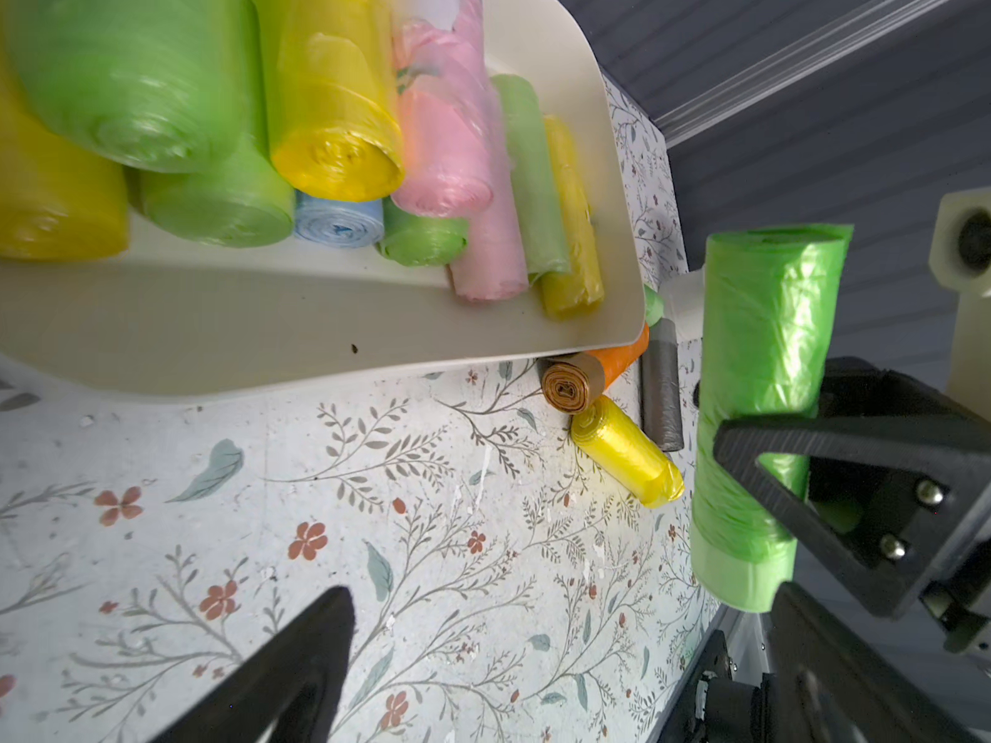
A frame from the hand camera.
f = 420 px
Where is the bright green roll at (774, 271) relative to the paler green roll at (536, 193) in the image, left or right? Answer: Right
in terms of distance from the camera, is the bright green roll at (774, 271) farther or closer than the paler green roll at (536, 193)? Answer: Closer
